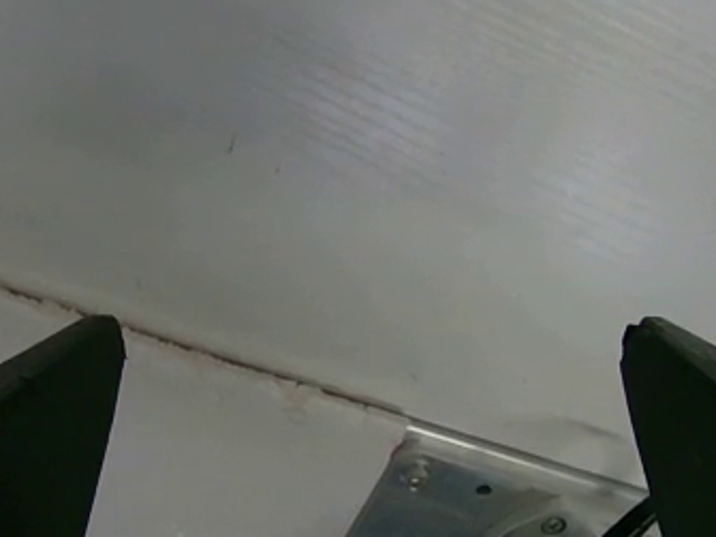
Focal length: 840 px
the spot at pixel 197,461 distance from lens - 14 inches
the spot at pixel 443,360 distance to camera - 13 inches
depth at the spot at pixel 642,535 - 13 inches
